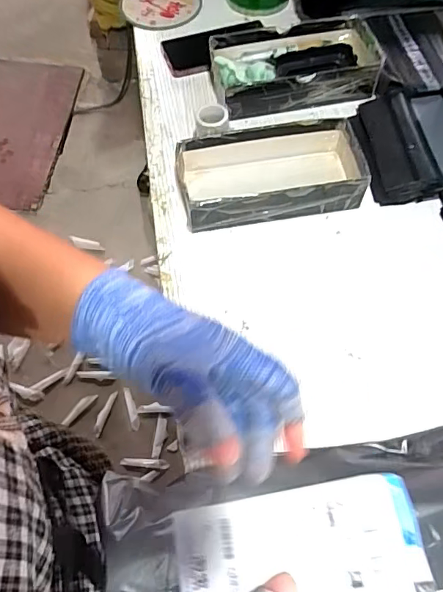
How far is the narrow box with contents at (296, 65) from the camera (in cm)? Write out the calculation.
Opposite edges: (212, 79), (382, 54)
True span: about 24.3 cm
Span in pixels = sqrt((382 - 212)^2 + (79 - 54)^2) = 172 px
Focal length: about 470 px
Depth = focal length * true span / span in pixels = 470 * 24.3 / 172 = 66.4 cm
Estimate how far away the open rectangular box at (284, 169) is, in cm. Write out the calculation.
Opposite edges: (179, 188), (366, 162)
True span: about 23.6 cm
Span in pixels = sqrt((366 - 179)^2 + (188 - 162)^2) = 189 px
Depth = focal length * true span / span in pixels = 470 * 23.6 / 189 = 58.7 cm
